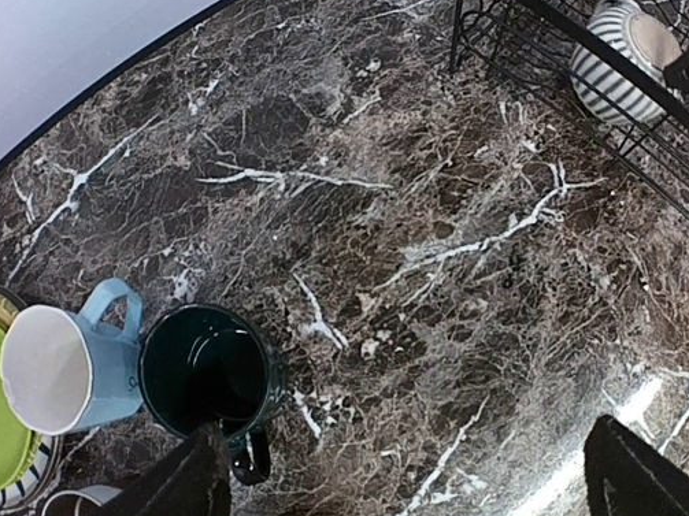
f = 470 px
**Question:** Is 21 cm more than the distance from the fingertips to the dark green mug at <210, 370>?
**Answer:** No.

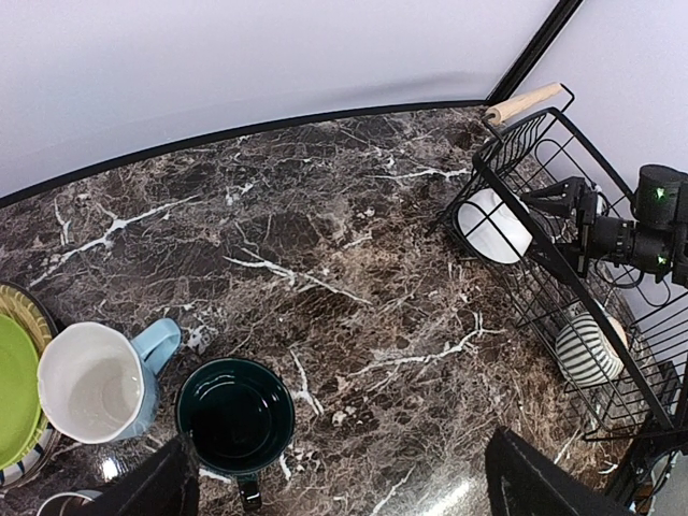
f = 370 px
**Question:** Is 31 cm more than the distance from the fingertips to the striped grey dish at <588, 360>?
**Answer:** No.

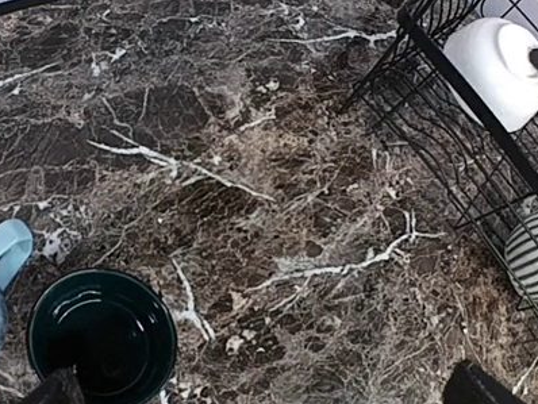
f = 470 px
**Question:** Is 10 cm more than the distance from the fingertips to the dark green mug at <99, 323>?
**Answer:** No.

